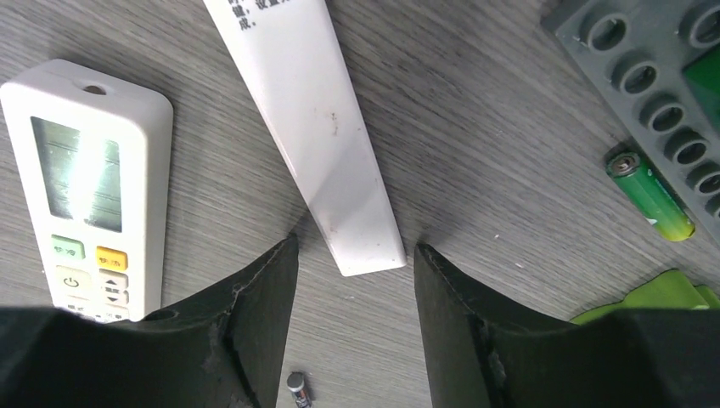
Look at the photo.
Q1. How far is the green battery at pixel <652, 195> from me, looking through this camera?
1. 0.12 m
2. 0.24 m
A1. 1

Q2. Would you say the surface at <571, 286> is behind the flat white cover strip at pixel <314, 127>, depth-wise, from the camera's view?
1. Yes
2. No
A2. 1

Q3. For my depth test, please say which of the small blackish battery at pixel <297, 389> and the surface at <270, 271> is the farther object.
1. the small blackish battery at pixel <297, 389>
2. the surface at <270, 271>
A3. 1

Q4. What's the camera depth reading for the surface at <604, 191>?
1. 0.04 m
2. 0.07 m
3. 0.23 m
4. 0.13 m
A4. 4

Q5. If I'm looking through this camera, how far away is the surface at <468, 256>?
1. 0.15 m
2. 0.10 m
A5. 1

